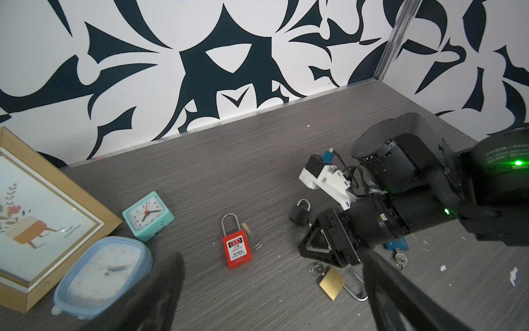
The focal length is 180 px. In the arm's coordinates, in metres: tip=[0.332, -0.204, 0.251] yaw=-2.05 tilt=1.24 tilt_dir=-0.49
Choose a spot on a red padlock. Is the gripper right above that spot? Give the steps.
Red padlock: at (235, 242)
Where the gripper would land: (267, 320)
Gap right in the picture ≈ -0.053 m
Gap up in the picture ≈ 0.094 m
Picture right, in the arm's axes = (cos(yaw), sin(yaw)) = (cos(-2.05), sin(-2.05)) = (-0.461, -0.887)
Picture up, in the arm's axes = (-sin(yaw), cos(yaw)) = (0.887, -0.461)
Move = gap right × picture right + gap up × picture up = -0.053 × (-0.461, -0.887) + 0.094 × (0.887, -0.461) = (0.108, 0.004) m
Goal = tip + move = (0.332, -0.204) + (0.108, 0.004) = (0.440, -0.200) m
Length of the move = √(0.108² + 0.004²) = 0.108 m
Lined up (within 0.02 m)? 0.108 ≥ 0.02, so no
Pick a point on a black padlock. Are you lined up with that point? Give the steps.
Black padlock: at (298, 215)
Where the gripper would land: (267, 320)
Gap right in the picture ≈ 0.059 m
Gap up in the picture ≈ 0.142 m
Picture right, in the arm's axes = (cos(yaw), sin(yaw)) = (cos(-2.05), sin(-2.05)) = (-0.461, -0.887)
Picture up, in the arm's axes = (-sin(yaw), cos(yaw)) = (0.887, -0.461)
Move = gap right × picture right + gap up × picture up = 0.059 × (-0.461, -0.887) + 0.142 × (0.887, -0.461) = (0.099, -0.118) m
Goal = tip + move = (0.332, -0.204) + (0.099, -0.118) = (0.431, -0.322) m
Length of the move = √(0.099² + (-0.118)²) = 0.154 m
Lined up (within 0.02 m)? 0.154 ≥ 0.02, so no
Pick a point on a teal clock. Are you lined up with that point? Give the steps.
Teal clock: at (147, 215)
Where the gripper would land: (267, 320)
Gap right in the picture ≈ -0.212 m
Gap up in the picture ≈ 0.133 m
Picture right, in the arm's axes = (cos(yaw), sin(yaw)) = (cos(-2.05), sin(-2.05)) = (-0.461, -0.887)
Picture up, in the arm's axes = (-sin(yaw), cos(yaw)) = (0.887, -0.461)
Move = gap right × picture right + gap up × picture up = -0.212 × (-0.461, -0.887) + 0.133 × (0.887, -0.461) = (0.216, 0.127) m
Goal = tip + move = (0.332, -0.204) + (0.216, 0.127) = (0.548, -0.077) m
Length of the move = √(0.216² + 0.127²) = 0.251 m
Lined up (within 0.02 m)? 0.251 ≥ 0.02, so no
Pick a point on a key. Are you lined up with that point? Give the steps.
Key: at (401, 259)
Where the gripper would land: (267, 320)
Gap right in the picture ≈ 0.227 m
Gap up in the picture ≈ 0.072 m
Picture right, in the arm's axes = (cos(yaw), sin(yaw)) = (cos(-2.05), sin(-2.05)) = (-0.461, -0.887)
Picture up, in the arm's axes = (-sin(yaw), cos(yaw)) = (0.887, -0.461)
Move = gap right × picture right + gap up × picture up = 0.227 × (-0.461, -0.887) + 0.072 × (0.887, -0.461) = (-0.041, -0.235) m
Goal = tip + move = (0.332, -0.204) + (-0.041, -0.235) = (0.291, -0.439) m
Length of the move = √((-0.041)² + (-0.235)²) = 0.239 m
Lined up (within 0.02 m)? 0.239 ≥ 0.02, so no
